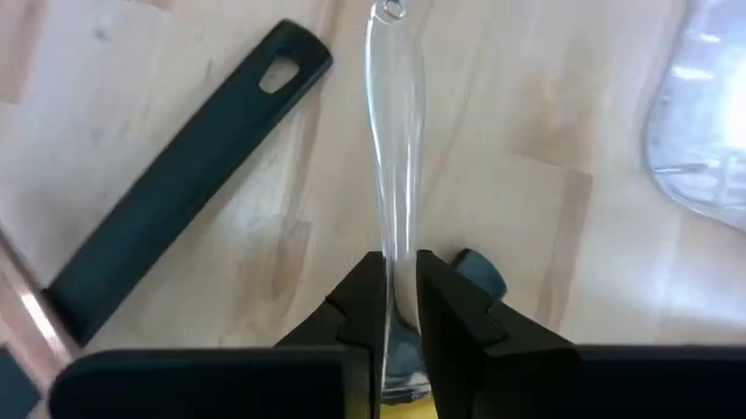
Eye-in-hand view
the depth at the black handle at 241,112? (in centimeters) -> 13.1
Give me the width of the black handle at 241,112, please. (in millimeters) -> 21
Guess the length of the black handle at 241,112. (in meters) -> 0.123
